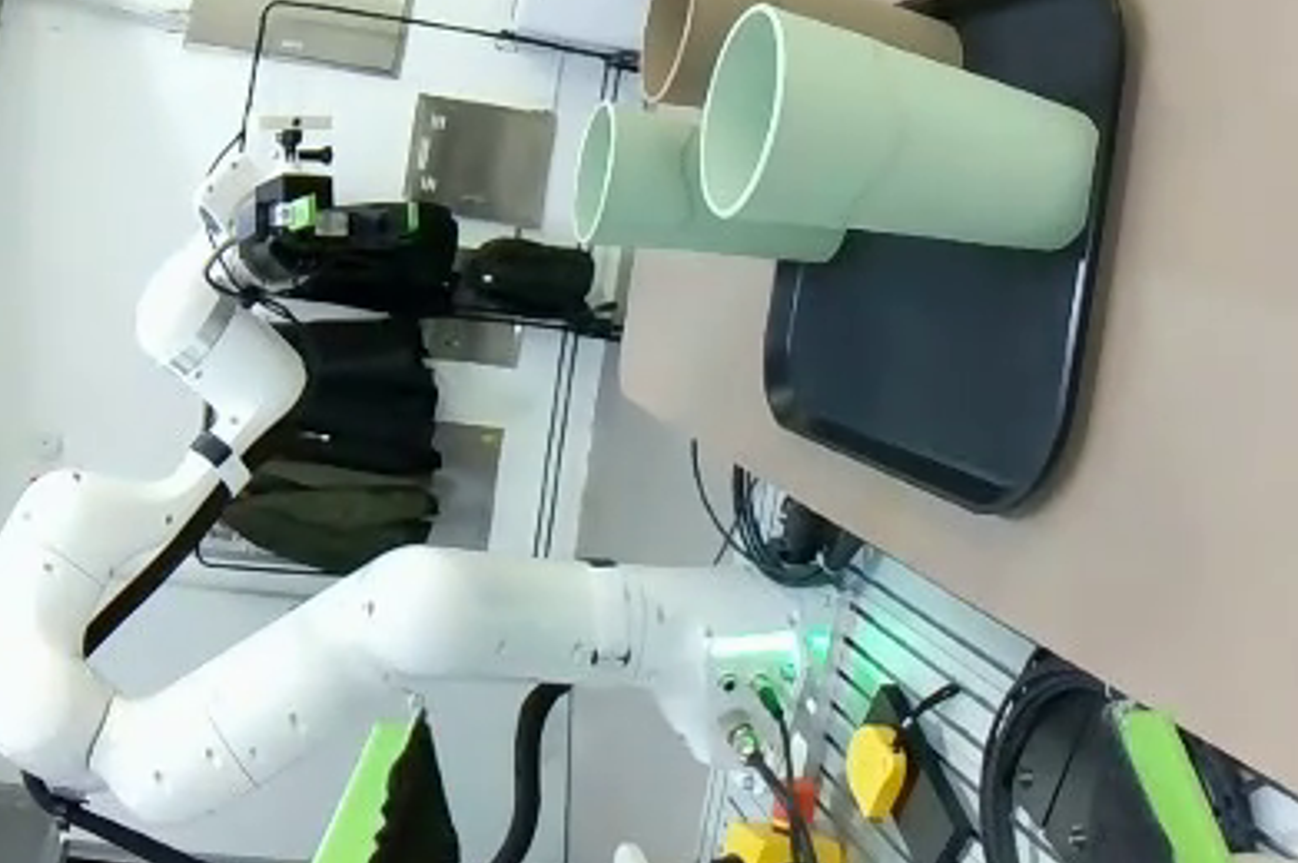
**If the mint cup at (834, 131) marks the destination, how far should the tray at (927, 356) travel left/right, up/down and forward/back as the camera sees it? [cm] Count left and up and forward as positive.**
(6.4, 7.6, -18.9)

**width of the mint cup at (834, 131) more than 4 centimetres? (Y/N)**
Y

